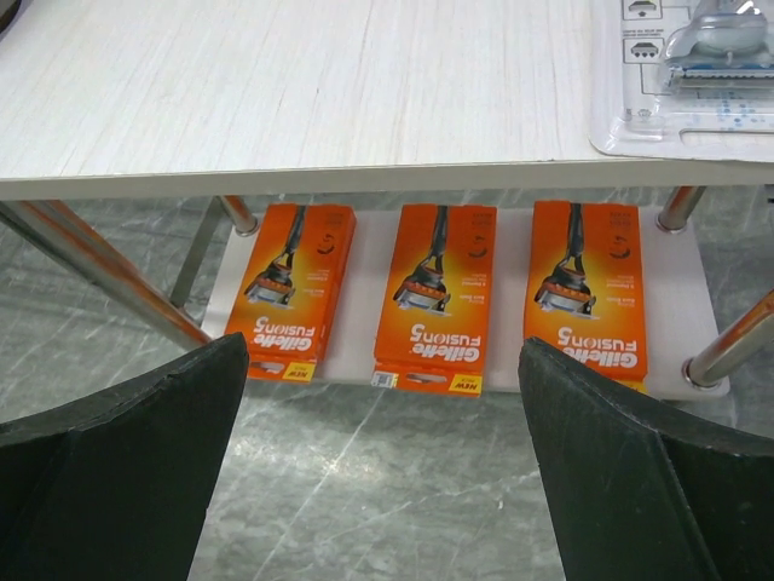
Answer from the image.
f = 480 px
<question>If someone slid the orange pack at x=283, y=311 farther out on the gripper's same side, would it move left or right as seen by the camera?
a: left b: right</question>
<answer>a: left</answer>
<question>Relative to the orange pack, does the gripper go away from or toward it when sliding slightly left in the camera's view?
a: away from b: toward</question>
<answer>b: toward</answer>
